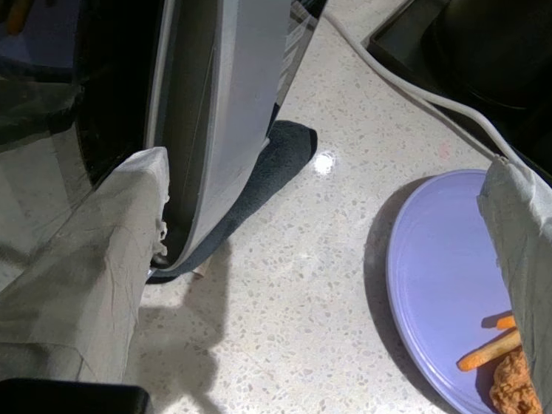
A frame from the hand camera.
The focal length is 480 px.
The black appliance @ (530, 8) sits 34.5 centimeters from the camera.
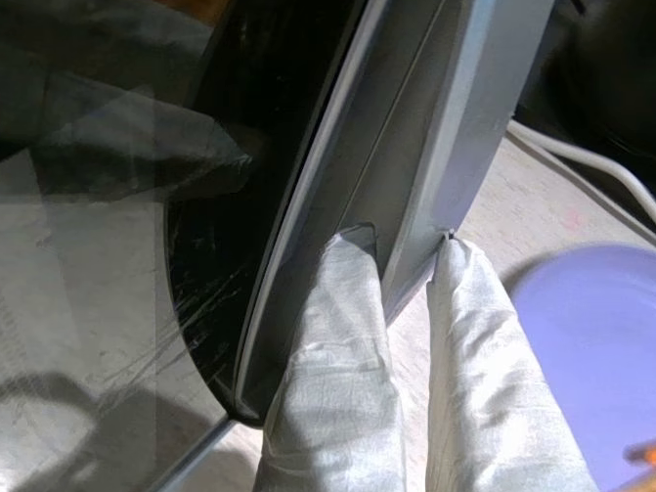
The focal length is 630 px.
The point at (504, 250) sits 32.3 centimeters from the camera.
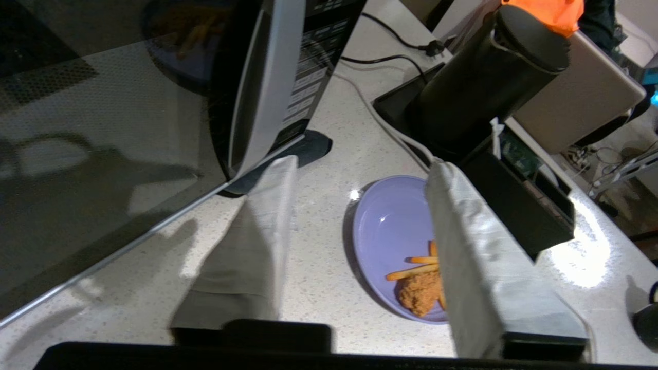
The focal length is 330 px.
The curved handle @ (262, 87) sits 21.0 centimeters from the camera.
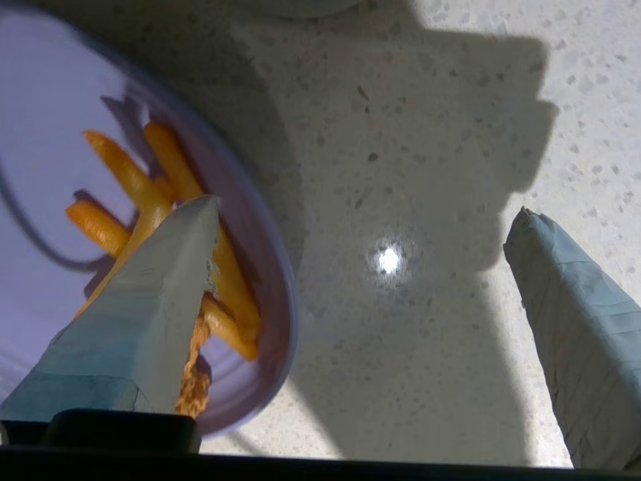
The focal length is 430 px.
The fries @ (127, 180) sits 15.0 centimeters from the camera.
